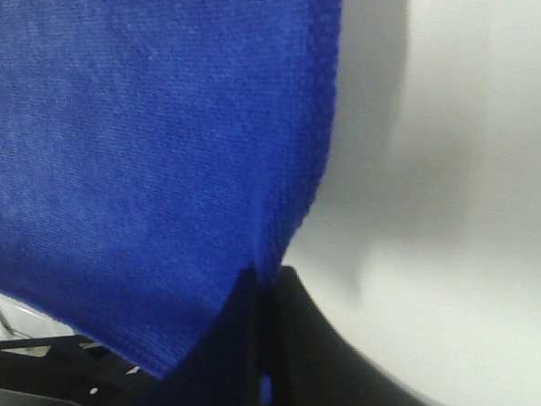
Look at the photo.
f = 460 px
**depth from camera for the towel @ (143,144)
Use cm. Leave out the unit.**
15.8

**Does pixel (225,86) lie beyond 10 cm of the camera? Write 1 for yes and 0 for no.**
1

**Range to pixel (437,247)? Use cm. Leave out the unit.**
13.3

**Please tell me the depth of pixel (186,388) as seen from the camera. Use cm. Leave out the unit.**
6.9

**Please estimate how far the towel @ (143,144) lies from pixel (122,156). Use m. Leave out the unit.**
0.012

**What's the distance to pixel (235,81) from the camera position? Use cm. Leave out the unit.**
13.3

